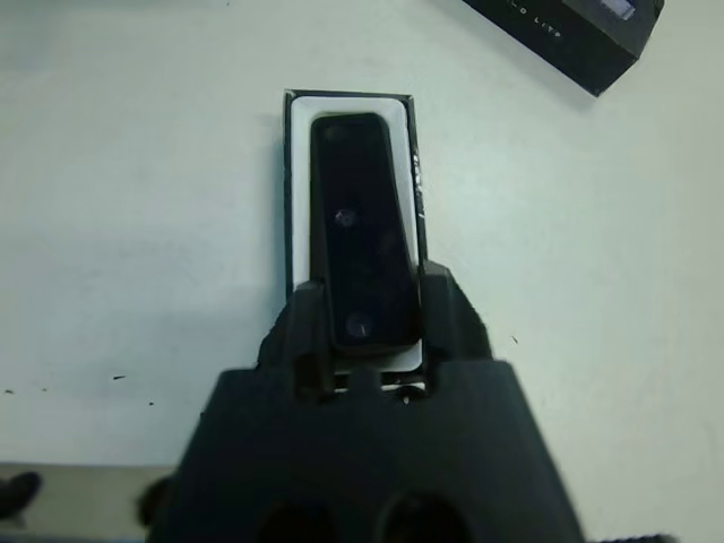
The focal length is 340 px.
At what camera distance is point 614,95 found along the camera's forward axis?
6.56 inches

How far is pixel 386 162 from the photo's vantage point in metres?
0.115

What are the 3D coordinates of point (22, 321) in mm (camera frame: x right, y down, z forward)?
(-122, 11, 113)

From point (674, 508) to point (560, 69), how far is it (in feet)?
0.673

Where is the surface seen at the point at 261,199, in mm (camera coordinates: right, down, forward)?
(-44, -36, 133)

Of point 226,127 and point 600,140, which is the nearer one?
point 226,127

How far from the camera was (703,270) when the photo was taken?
157mm

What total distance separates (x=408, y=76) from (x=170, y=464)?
0.182 m

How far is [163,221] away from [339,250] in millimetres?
72

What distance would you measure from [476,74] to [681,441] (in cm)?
18.8

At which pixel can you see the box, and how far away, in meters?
[295, 203], 0.115 meters

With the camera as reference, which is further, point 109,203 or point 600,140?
point 600,140

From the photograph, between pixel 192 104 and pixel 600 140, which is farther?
pixel 600 140

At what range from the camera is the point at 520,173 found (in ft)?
0.497

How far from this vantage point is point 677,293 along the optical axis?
15.3 cm

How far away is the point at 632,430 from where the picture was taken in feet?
0.455

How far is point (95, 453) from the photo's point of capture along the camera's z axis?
110mm

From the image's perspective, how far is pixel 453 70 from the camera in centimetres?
15.5
